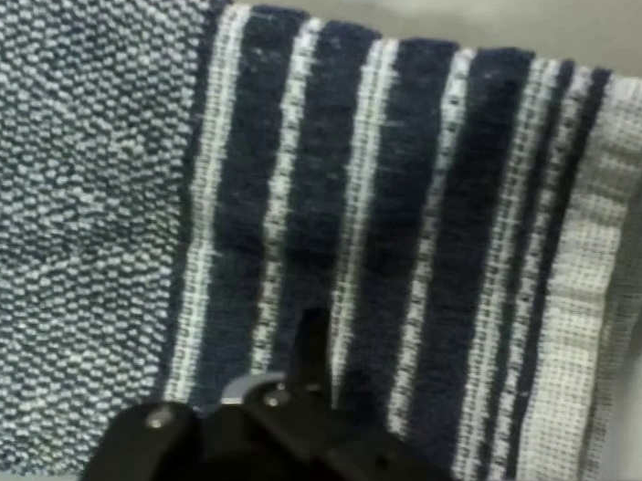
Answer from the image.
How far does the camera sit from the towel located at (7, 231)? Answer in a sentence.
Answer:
The z-distance from the camera to the towel located at (7, 231) is 186 mm.
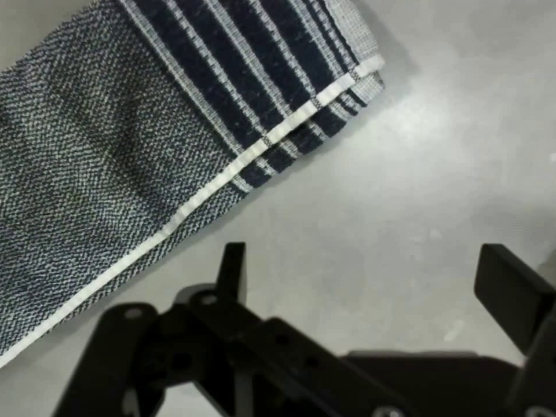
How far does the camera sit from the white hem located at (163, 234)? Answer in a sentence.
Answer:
The z-distance from the camera to the white hem located at (163, 234) is 280 mm.
